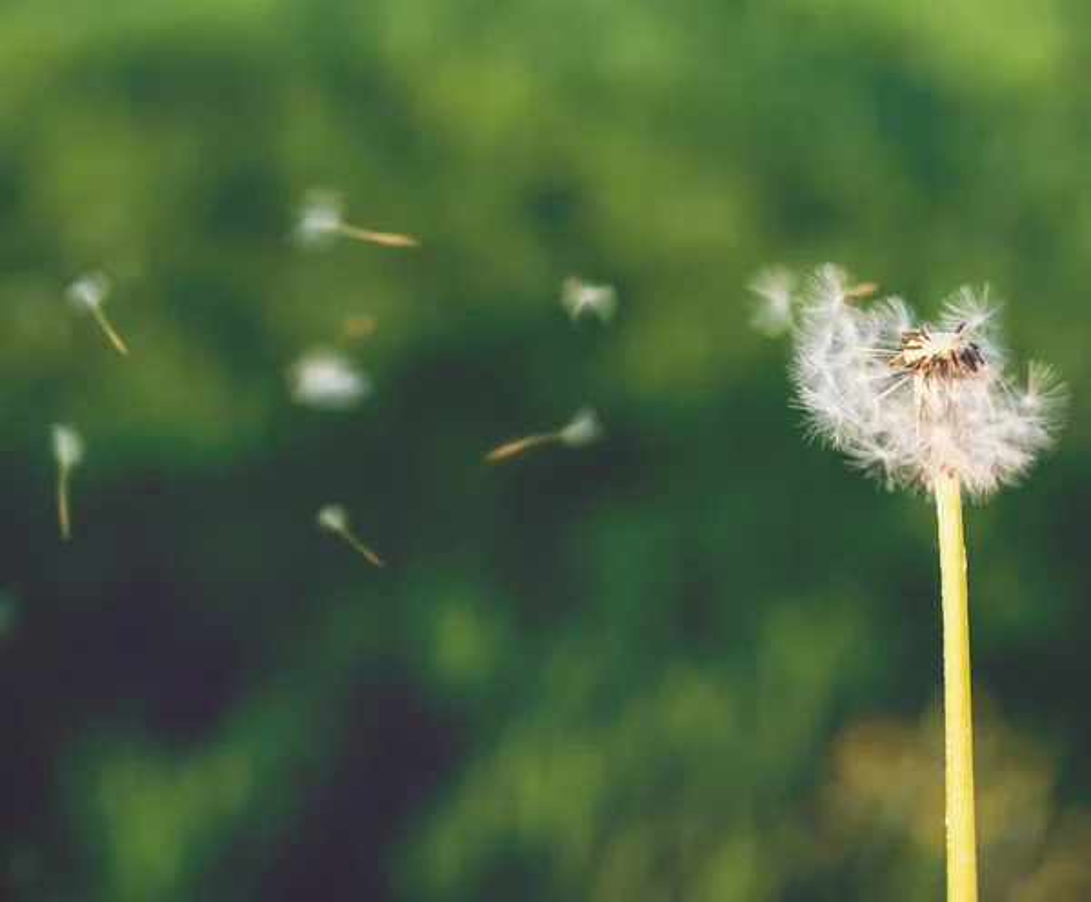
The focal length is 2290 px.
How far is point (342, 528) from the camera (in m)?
0.315
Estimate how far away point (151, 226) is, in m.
0.321
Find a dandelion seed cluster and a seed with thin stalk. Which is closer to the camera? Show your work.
Dandelion seed cluster: pixel (911, 384), depth ≈ 26.7 cm
Seed with thin stalk: pixel (333, 224), depth ≈ 32.4 cm
Compare the depths: 26.7 < 32.4
Closer to the camera: dandelion seed cluster
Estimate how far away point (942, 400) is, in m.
0.259
